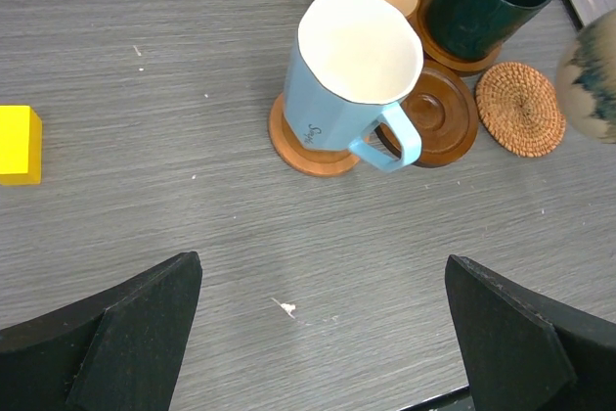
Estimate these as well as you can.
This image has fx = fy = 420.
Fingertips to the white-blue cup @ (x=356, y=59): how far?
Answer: 162 mm
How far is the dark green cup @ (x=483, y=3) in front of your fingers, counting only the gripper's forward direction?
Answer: 279 mm
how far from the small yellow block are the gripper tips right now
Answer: 266 mm
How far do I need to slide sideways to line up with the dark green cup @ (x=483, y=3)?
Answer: 135 mm right
